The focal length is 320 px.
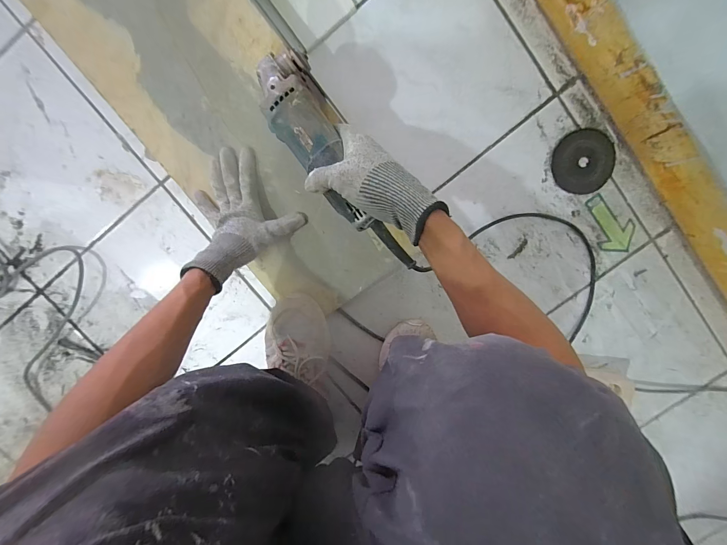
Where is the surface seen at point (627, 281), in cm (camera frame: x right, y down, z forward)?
(46.6, 1.7, 55.7)

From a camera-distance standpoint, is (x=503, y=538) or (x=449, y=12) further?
(x=449, y=12)

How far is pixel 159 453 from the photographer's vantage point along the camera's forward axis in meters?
0.184

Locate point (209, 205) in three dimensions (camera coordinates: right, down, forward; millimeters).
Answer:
(-252, -110, 516)

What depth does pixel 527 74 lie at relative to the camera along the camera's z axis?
1.658 ft

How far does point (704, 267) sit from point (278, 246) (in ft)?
2.420

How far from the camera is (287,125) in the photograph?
1.258ft

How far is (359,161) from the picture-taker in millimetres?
342

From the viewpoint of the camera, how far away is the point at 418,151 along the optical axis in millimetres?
531

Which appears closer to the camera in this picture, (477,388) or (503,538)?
(503,538)

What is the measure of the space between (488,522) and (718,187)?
59.5 cm

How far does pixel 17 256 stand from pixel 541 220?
3.017ft

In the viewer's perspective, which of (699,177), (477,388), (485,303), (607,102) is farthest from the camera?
(607,102)

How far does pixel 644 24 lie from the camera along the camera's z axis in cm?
38.6

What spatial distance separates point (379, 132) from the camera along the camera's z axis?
519 mm

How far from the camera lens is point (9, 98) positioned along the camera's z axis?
513 mm

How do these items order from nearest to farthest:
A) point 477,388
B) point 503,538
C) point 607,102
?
point 503,538 → point 477,388 → point 607,102

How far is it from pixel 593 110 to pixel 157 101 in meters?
0.691

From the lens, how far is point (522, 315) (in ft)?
1.063

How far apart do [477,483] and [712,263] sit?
2.302 ft

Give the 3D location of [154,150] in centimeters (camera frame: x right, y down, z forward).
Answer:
(-34.5, -20.2, 52.0)

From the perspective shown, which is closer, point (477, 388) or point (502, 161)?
point (477, 388)

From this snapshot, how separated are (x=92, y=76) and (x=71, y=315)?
402 millimetres
